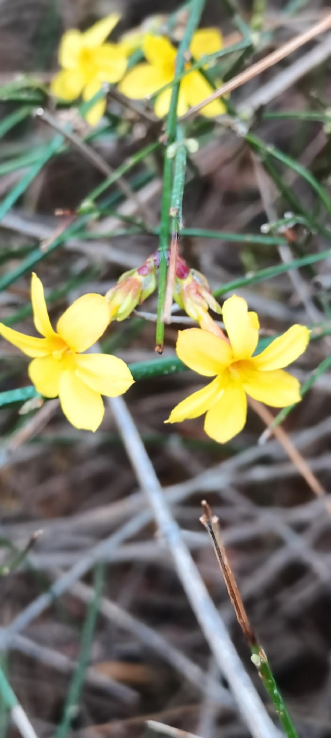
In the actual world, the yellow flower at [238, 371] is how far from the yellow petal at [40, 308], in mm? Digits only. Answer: 34
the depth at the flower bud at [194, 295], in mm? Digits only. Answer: 134
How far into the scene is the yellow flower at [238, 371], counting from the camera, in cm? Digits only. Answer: 13.3
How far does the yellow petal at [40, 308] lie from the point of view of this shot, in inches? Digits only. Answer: 4.9
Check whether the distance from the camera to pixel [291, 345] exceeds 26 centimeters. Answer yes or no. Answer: no
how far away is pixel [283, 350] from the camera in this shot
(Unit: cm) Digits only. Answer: 12.7
